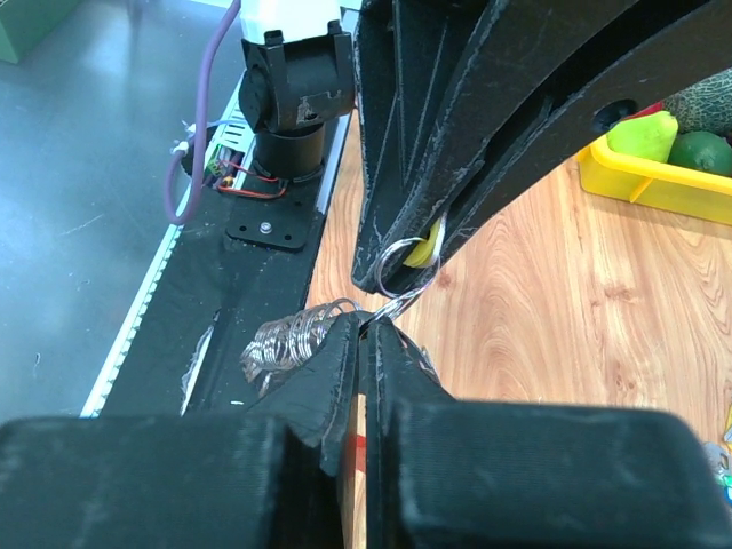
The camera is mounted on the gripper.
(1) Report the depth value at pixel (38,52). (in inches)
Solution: The depth is 20.7 in.
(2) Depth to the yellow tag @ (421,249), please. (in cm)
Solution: 12.9 cm from the camera.
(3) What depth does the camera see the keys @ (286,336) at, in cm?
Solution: I'd say 17.6 cm.
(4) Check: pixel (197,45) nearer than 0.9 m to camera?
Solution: yep
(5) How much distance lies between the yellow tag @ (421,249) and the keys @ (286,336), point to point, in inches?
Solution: Roughly 2.7 in.
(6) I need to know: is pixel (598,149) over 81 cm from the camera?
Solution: nope
